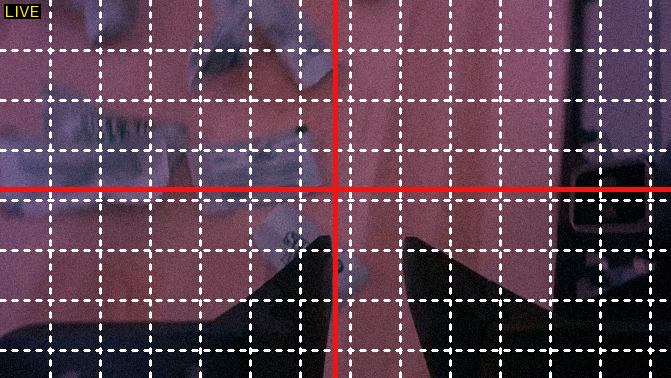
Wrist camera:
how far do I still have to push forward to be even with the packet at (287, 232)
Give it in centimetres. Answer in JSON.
{"value_cm": 5.3}

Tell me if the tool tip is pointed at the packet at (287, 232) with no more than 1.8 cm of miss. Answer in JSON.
{"value": false}

